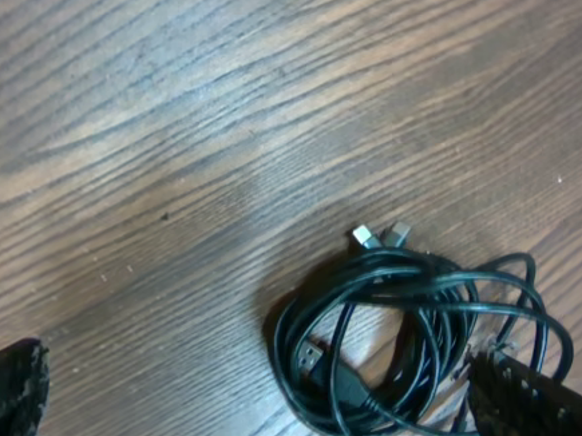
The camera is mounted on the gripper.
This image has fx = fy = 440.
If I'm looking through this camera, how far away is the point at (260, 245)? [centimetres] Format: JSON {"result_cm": 21.4}
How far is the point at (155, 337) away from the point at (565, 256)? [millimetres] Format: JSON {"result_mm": 227}
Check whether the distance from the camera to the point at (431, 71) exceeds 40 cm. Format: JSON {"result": false}
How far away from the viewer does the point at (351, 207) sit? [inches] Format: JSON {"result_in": 8.7}
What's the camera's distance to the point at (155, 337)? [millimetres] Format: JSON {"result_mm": 210}
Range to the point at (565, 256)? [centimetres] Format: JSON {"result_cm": 25.3}
